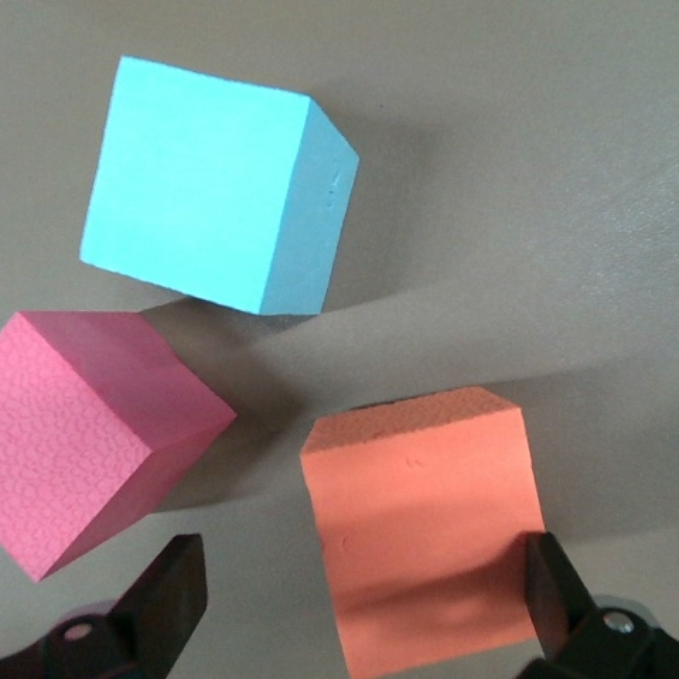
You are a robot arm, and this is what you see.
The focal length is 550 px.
Which half, top or bottom, does the blue block at (224,180) occupy after the frame is given a three-quarter turn clockwise?
bottom
Pushing a blind up over this picture from the bottom, which disappears first: the blue block at (224,180) or the orange block at (425,502)?
the orange block
On the horizontal interval spanning the centers of the blue block at (224,180) and the orange block at (425,502), which end, right or left, is the orange block at (425,502) at?
right
